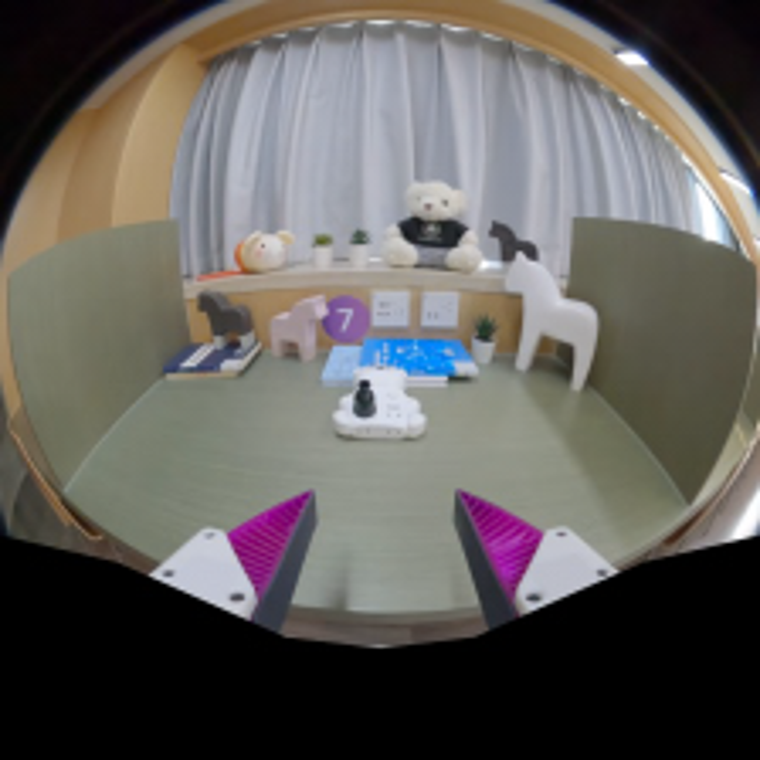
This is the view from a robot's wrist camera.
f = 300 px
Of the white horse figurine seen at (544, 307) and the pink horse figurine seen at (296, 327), the white horse figurine is taller.
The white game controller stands 3 in high.
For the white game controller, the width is 4 in.
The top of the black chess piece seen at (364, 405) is 3 in above the table.
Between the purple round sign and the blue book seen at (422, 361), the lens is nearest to the blue book.
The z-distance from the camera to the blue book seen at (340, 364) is 24 in.
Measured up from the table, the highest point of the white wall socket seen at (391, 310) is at 5 in.
